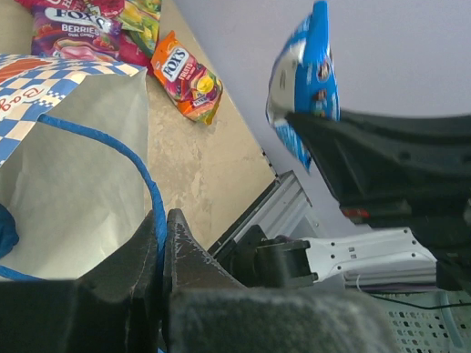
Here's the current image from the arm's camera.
The object referred to as the orange packet at column 194, row 89 is roughly 6 in long.
Between the larger blue fruit-candy packet at column 303, row 85 and the orange packet at column 194, row 89, the object deeper in the scene is the orange packet.
A straight line from the orange packet at column 194, row 89 to the larger blue fruit-candy packet at column 303, row 85 would be 18 in long.
